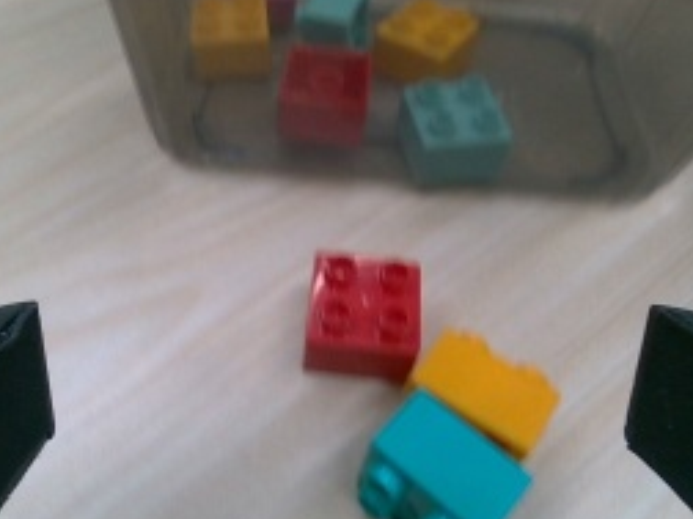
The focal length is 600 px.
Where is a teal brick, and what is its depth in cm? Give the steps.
Position in the image: (455, 133)
Edge pixels: (400, 129), (510, 129)
Size in pixels = 510 - 400 = 110 px
Physical size ~ 3.5 cm
Distance from the camera = focal length * physical size / size in pixels = 600 * 3.5 / 110 = 19.1 cm
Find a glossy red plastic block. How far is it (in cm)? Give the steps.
Position in the image: (361, 341)
Edge pixels: (308, 310), (420, 322)
Size in pixels = sqrt((420 - 308)**2 + (322 - 310)**2) = 113 px
Physical size ~ 3.2 cm
Distance from the camera = focal length * physical size / size in pixels = 600 * 3.2 / 113 = 17.0 cm
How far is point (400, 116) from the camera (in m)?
0.194
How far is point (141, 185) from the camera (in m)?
0.225
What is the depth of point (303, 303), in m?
0.195
